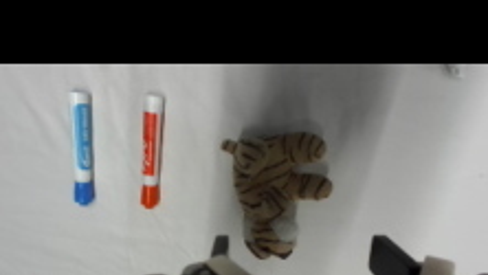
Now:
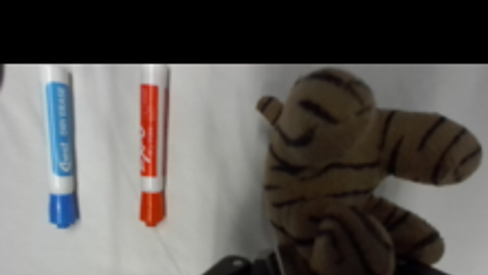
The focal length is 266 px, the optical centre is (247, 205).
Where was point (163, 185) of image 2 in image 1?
[158, 181]
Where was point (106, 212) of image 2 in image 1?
[115, 195]
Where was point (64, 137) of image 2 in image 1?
[86, 142]
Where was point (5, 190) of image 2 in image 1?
[38, 174]
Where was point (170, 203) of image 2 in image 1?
[163, 193]
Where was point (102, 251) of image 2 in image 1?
[112, 223]
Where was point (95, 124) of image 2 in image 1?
[108, 132]
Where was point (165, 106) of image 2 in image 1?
[162, 126]
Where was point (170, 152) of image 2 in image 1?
[164, 157]
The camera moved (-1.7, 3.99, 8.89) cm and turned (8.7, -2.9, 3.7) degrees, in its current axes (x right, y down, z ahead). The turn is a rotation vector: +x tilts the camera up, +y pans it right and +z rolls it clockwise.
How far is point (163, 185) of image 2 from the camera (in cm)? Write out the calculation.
Match in image 1: (158, 181)
Lens distortion: small
With the camera's turn undone = (158, 181) rotated by (-8.7, 2.9, -3.7) degrees = (173, 227)
Parallax in y = 227 - 185 = 42 px
Pixels from centre = 227 - 205 = 22 px
Depth = (focal length * move down - pixels from centre * move ahead) / parallax = (266 * 3.99 - 22 * 8.89) / 42 = (1061.34 - 195.58) / 42 = 865.76 / 42 = 20.6 cm
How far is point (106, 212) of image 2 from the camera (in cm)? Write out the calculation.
Match in image 1: (115, 195)
Lens distortion: small
With the camera's turn undone = (115, 195) rotated by (-8.7, 2.9, -3.7) degrees = (131, 243)
Parallax in y = 243 - 212 = 31 px
Pixels from centre = 243 - 205 = 38 px
Depth = (focal length * move down - pixels from centre * move ahead) / parallax = (266 * 3.99 - 38 * 8.89) / 31 = (1061.34 - 337.82) / 31 = 723.52 / 31 = 23.3 cm
